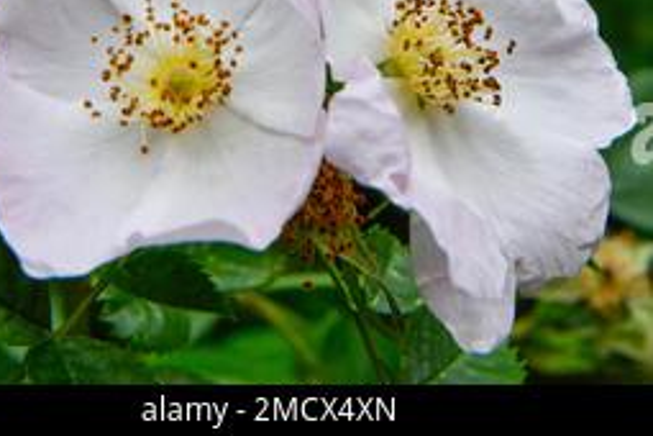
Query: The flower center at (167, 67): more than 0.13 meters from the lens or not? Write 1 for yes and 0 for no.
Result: 1
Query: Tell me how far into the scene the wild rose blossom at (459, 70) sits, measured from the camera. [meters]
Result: 0.309 meters.
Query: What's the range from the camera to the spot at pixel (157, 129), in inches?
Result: 12.0 inches.
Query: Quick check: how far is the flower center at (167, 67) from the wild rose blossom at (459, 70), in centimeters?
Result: 3.1 centimeters.
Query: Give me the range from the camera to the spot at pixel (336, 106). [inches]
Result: 11.1 inches.
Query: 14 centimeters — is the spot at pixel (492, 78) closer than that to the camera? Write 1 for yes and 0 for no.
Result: 0
